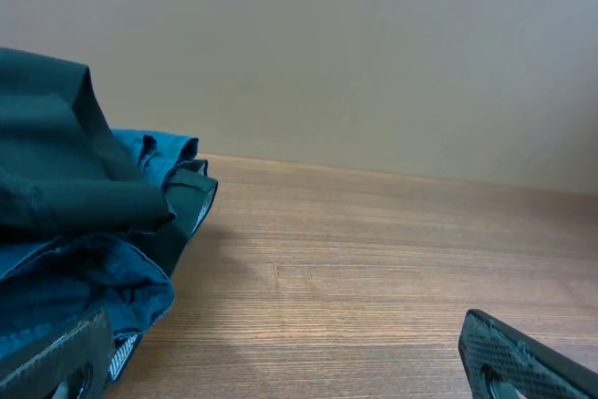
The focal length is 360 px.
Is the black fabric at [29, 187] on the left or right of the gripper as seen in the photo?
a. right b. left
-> b. left
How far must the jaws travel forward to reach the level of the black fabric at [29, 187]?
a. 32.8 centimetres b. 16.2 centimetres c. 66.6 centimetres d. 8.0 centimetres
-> d. 8.0 centimetres
